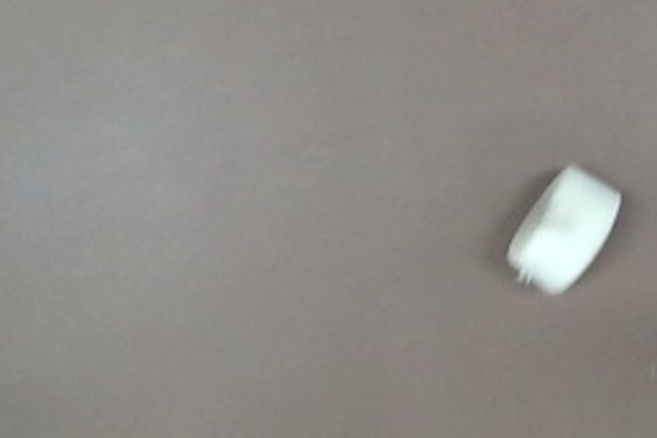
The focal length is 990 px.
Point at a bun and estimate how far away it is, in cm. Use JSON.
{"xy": [566, 227], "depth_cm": 50.0}
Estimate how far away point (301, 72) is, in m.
0.537
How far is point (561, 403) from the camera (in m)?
0.535
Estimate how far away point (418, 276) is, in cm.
53.7
